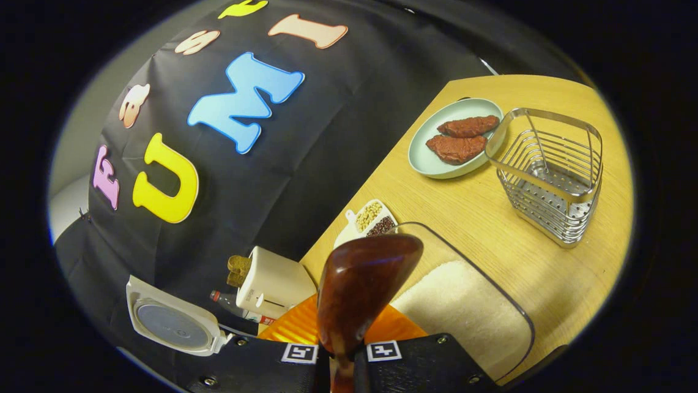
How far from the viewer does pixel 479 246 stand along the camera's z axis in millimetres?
185

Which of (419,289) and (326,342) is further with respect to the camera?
(419,289)

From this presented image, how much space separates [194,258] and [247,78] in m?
0.757

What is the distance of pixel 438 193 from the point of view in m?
0.296

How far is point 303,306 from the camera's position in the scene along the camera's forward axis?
0.328ft

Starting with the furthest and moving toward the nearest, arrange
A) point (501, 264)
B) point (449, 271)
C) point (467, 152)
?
point (467, 152)
point (449, 271)
point (501, 264)

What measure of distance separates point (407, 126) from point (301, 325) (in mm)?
622

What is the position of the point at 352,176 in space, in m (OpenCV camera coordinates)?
(0.011, -0.068, 0.591)

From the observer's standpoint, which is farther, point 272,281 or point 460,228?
point 272,281

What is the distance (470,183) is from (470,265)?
13.7cm

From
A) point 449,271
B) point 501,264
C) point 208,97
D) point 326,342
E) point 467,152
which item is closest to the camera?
point 326,342

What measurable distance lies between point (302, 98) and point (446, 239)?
1.786ft

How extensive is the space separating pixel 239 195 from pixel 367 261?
0.601 m

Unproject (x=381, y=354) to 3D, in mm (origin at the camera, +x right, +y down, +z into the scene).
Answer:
(14, 72, 54)

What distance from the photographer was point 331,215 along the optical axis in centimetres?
61.4

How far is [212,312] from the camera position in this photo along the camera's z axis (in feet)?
2.055

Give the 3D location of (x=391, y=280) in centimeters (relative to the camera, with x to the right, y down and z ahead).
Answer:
(1.3, 2.8, 5.3)

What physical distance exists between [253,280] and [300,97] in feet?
1.787

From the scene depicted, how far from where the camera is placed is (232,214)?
0.550 metres

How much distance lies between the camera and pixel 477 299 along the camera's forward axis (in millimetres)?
140

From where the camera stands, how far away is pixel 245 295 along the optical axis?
0.277 metres

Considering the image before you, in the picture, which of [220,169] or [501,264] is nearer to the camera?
[501,264]

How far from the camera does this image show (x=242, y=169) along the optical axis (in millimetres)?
528
